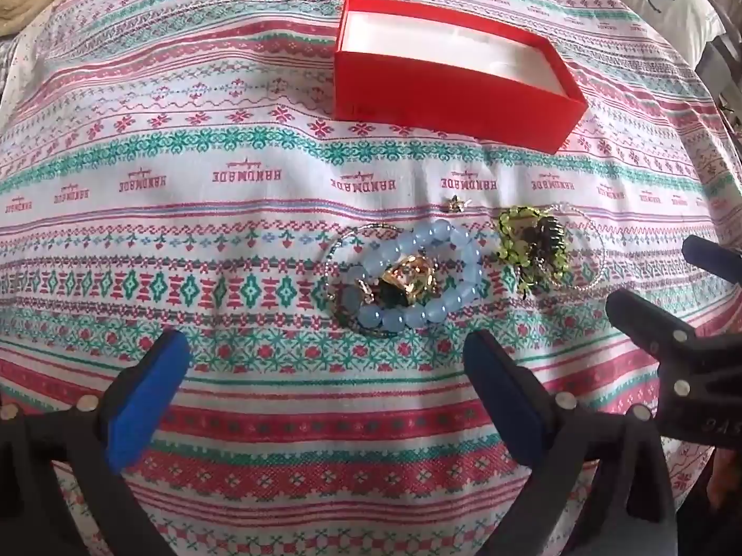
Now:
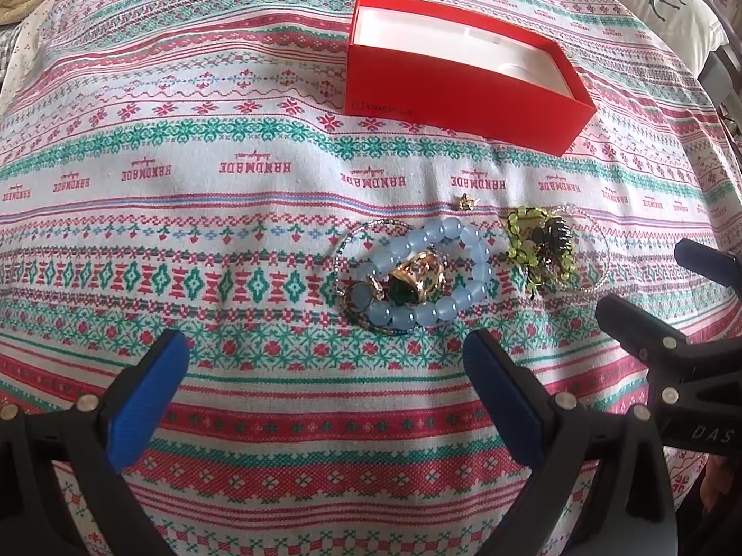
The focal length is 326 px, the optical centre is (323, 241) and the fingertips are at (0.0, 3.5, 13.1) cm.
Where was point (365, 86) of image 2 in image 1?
[354, 91]
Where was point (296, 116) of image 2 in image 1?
[286, 123]
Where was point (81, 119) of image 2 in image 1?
[79, 132]
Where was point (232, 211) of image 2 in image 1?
[226, 219]
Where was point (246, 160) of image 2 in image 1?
[238, 169]
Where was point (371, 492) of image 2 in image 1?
[363, 491]
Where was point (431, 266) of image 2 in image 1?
[421, 269]
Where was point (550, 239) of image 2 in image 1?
[542, 238]
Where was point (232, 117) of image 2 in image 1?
[224, 126]
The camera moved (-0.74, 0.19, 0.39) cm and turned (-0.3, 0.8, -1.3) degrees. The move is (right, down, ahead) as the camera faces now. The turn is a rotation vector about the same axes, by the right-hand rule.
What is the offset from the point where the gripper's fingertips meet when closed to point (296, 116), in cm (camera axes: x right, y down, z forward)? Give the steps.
Same point in image 1: (286, 123)
Lens distortion: small
Corrected for the turn = (286, 123) rotated by (0.3, -0.8, 1.3) degrees = (284, 120)
Shift in x = 284 - 296 = -12 px
Pixels from centre = 284 - 323 = -39 px
Depth = (focal length * move right - pixels from centre * move ahead) / shift = (326 * (-0.74) - (-39) * 0.39) / (-12) = (-241.24 - (-15.21)) / (-12) = -226.03 / (-12) = 18.8 cm
Right of the camera ~ -1.7 cm
Down from the camera ~ -7.7 cm
From the fingertips = (right, down, depth) - fingertips = (-1.7, -7.7, 18.8) - (0.0, 3.5, 13.1) = (-1.7, -11.2, 5.7) cm
Is that point where the fingertips would close? no
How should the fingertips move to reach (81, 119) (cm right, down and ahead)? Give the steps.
Same point in image 1: (79, 132)
Lens distortion: too large to triangulate
Depth ~ 18.4 cm
Right of the camera ~ -18.4 cm
Down from the camera ~ -9.3 cm
From the fingertips = (right, down, depth) - fingertips = (-18.4, -9.3, 18.4) - (0.0, 3.5, 13.1) = (-18.4, -12.8, 5.3) cm
Is that point where the fingertips would close? no
